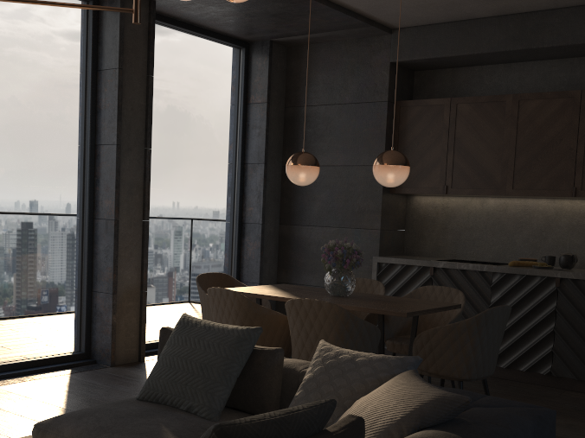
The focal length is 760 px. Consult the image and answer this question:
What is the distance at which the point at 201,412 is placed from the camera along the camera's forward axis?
11.0 ft

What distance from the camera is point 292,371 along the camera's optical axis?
356cm

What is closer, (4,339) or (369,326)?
(369,326)

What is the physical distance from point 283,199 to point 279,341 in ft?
10.9

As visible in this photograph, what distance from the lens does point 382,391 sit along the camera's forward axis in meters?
2.92

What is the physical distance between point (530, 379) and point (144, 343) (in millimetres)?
3239

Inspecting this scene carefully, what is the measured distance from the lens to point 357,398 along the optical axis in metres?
3.11

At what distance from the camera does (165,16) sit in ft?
22.5

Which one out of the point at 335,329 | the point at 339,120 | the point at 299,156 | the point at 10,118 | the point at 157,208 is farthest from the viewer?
the point at 339,120

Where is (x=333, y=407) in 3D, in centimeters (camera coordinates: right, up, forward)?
(12, -56, 223)

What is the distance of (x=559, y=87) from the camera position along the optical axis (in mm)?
6812

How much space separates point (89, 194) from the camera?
6229 mm

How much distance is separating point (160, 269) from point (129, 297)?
70cm

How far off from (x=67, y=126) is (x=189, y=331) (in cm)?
302

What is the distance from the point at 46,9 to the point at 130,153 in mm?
1246

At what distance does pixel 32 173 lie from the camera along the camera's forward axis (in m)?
5.83

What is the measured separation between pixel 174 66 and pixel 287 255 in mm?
2205

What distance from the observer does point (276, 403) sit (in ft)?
11.4

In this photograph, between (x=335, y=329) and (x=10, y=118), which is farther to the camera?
(x=10, y=118)

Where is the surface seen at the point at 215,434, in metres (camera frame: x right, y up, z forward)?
(-0.19, -0.53, 1.83)

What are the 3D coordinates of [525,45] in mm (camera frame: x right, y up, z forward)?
(1919, 1424, 6505)

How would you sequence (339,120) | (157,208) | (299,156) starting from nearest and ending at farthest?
1. (299,156)
2. (157,208)
3. (339,120)
